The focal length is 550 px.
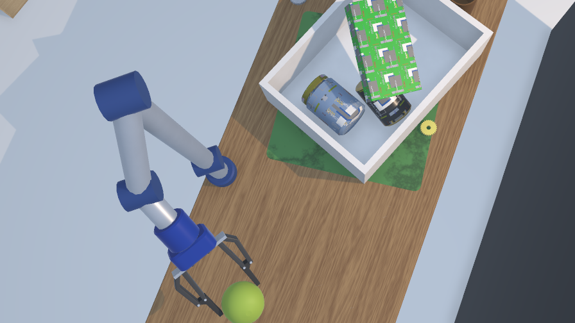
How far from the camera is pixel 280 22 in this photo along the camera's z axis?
133.4 centimetres

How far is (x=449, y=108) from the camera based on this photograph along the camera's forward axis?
1242 millimetres

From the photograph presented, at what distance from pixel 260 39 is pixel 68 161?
0.918 meters

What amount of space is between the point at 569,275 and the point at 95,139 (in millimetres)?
1798

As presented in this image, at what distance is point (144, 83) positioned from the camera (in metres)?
0.749

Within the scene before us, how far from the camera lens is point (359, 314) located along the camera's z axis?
1178mm

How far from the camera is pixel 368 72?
1.116 meters

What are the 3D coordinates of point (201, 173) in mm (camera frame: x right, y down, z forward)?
(-177, 26, 1131)

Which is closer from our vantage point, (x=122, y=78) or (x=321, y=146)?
(x=122, y=78)

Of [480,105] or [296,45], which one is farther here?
[480,105]

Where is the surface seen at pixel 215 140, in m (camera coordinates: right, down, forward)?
(-0.284, -0.082, 2.172)

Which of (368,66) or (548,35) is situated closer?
(368,66)

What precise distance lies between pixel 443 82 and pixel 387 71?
11.9 cm

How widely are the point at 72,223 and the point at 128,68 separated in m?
0.664

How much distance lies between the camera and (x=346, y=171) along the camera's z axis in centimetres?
124.2

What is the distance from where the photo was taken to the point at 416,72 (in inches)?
44.60

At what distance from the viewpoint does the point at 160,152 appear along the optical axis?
7.188 ft
